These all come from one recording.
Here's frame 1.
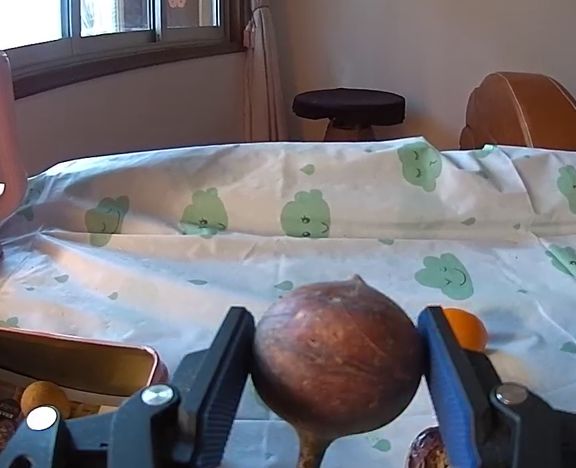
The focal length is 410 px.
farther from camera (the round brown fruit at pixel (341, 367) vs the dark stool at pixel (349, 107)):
The dark stool
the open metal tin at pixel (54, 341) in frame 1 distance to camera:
0.6 ft
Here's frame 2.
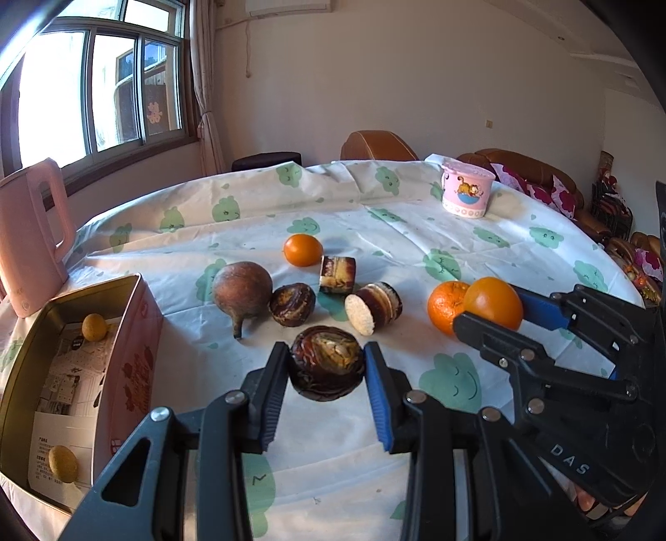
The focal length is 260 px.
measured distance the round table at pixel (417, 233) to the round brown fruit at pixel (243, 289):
0.8 ft
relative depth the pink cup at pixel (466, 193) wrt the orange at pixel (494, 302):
0.8 ft
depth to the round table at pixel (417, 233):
1.0 ft
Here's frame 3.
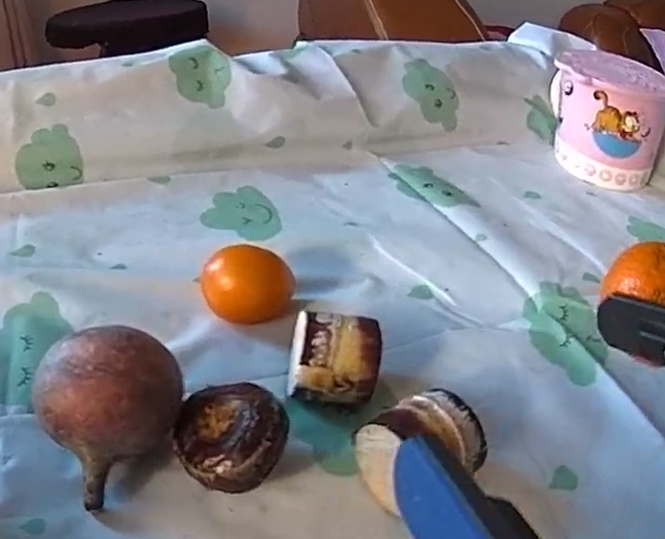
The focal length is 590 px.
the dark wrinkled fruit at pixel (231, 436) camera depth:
0.6 ft
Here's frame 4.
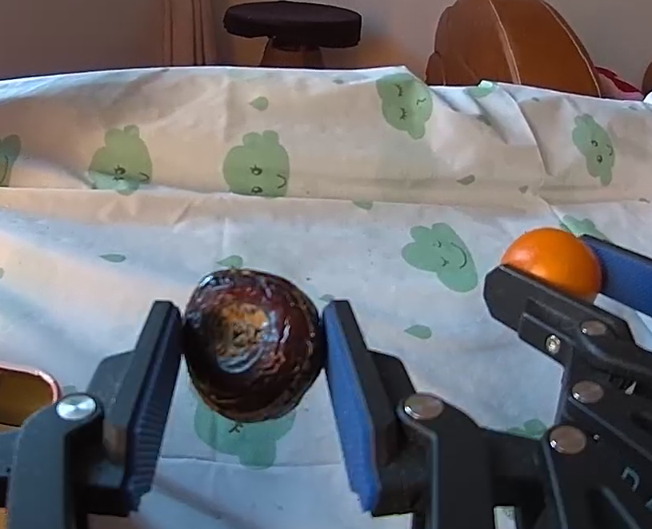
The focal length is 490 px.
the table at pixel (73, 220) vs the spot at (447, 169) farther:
The spot at (447, 169)
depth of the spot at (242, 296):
0.4 ft
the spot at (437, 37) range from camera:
6.3 ft
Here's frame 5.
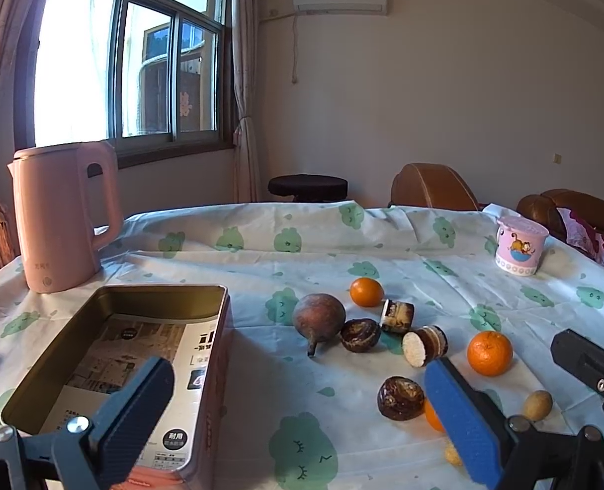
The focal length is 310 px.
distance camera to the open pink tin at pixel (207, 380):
0.6 ft
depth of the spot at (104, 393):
0.6 ft
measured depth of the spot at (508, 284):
1.3 ft
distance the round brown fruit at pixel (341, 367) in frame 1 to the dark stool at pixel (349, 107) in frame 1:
6.4 ft
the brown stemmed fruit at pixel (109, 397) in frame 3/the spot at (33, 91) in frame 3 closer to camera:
The brown stemmed fruit at pixel (109, 397) in frame 3
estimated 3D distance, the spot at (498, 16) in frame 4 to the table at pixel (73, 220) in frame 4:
4.3 ft
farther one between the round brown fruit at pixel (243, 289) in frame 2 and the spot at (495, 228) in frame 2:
The spot at (495, 228) in frame 2
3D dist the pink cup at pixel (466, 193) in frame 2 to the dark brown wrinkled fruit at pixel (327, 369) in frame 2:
1.3 ft
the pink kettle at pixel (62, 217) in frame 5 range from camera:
1.1 ft
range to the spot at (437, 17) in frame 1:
6.6 ft
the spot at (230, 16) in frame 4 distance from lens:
5.9 ft
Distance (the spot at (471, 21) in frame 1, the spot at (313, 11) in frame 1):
3.2 ft
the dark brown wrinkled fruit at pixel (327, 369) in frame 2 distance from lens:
0.3 ft
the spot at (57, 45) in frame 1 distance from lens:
3.6 ft
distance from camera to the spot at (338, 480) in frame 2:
0.3 ft
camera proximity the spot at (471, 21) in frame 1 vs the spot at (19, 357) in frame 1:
The spot at (19, 357) in frame 1
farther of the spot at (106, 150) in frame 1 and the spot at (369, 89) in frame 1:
The spot at (369, 89) in frame 1
